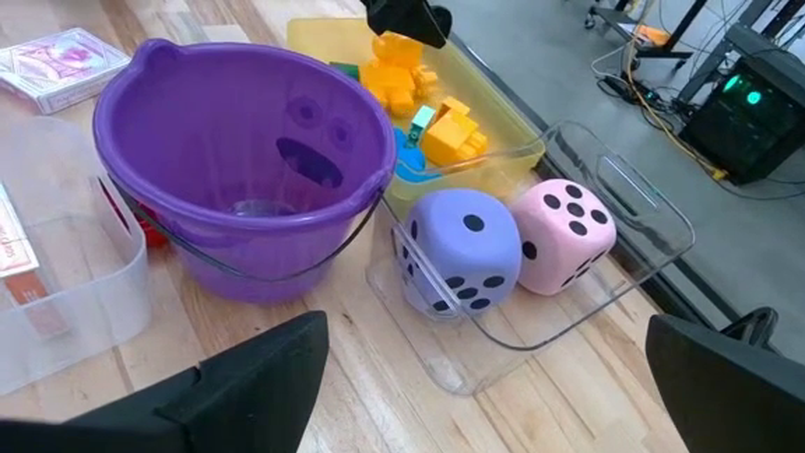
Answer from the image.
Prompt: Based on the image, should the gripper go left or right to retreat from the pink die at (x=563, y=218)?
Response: left

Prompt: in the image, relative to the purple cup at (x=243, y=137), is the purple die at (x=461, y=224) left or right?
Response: right

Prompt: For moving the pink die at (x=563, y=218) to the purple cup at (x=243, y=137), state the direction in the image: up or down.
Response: up

